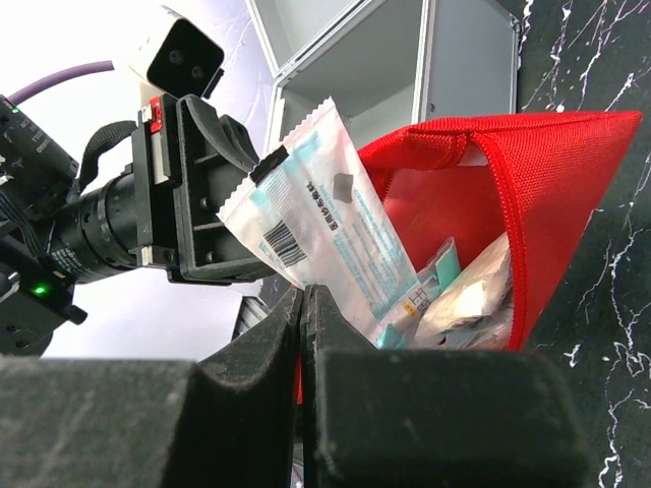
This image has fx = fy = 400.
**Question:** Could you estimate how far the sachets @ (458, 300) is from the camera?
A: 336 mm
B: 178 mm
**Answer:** B

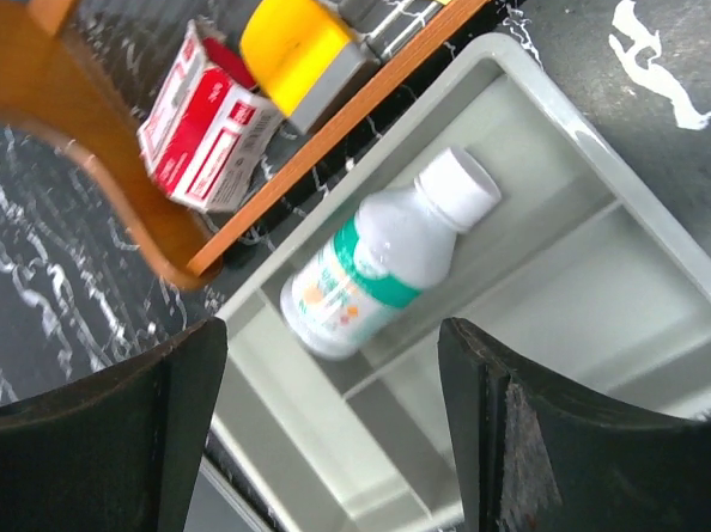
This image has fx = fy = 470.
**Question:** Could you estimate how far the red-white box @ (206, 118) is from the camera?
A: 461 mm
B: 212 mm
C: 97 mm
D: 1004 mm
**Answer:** B

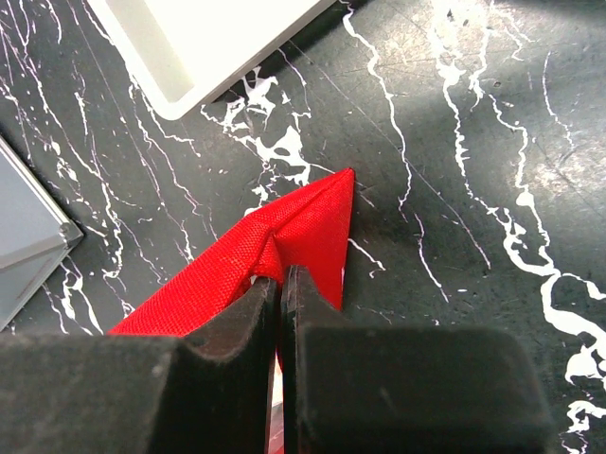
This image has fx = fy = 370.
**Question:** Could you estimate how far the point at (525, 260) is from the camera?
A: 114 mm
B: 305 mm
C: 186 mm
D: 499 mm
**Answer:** C

